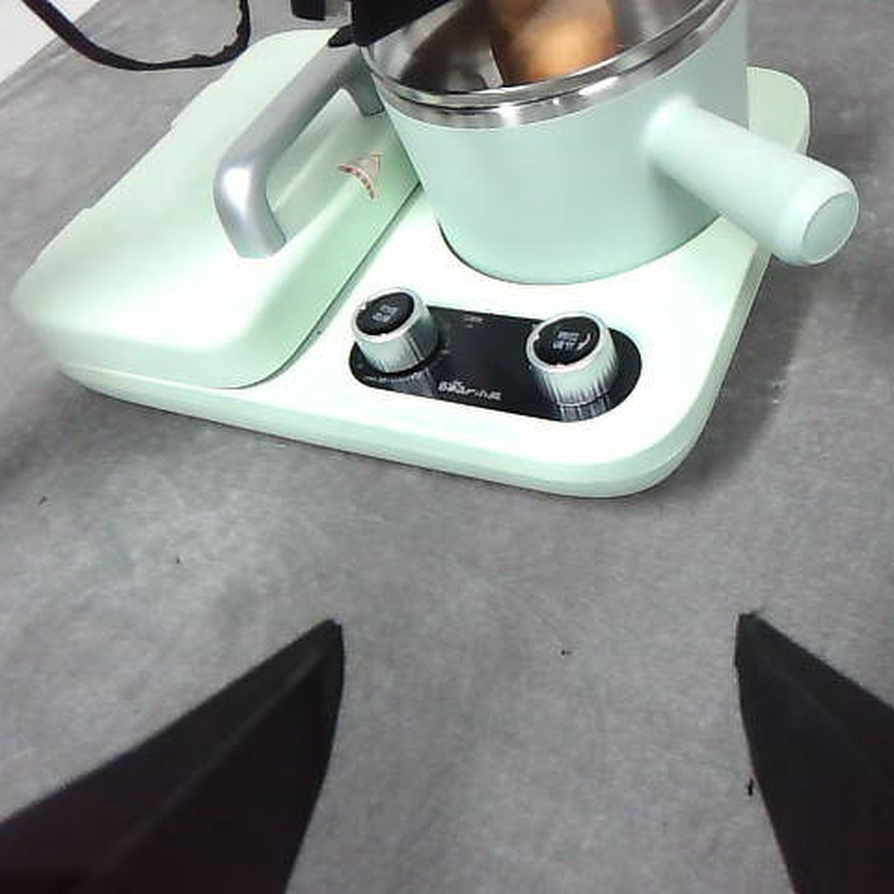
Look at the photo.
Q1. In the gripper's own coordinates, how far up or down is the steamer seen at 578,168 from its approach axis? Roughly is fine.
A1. up: 5 centimeters

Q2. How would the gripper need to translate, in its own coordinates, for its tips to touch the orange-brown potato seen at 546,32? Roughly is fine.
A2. right: 0 centimeters; up: 10 centimeters; forward: 28 centimeters

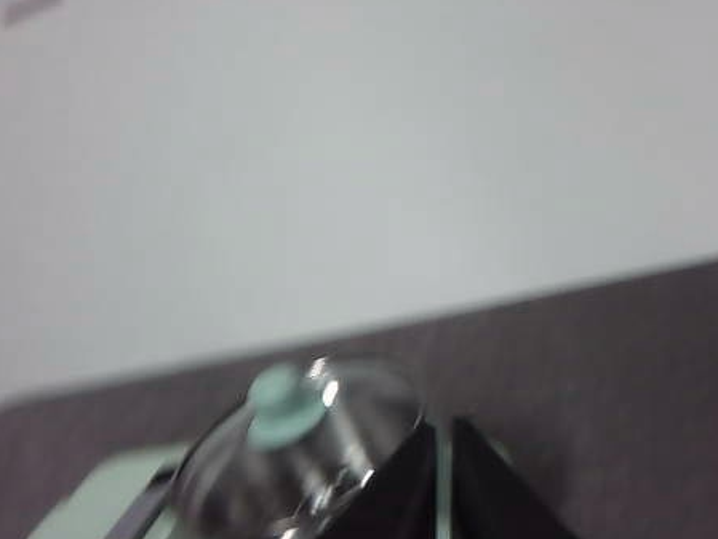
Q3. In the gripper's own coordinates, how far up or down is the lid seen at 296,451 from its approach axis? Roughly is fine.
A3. down: 16 centimeters

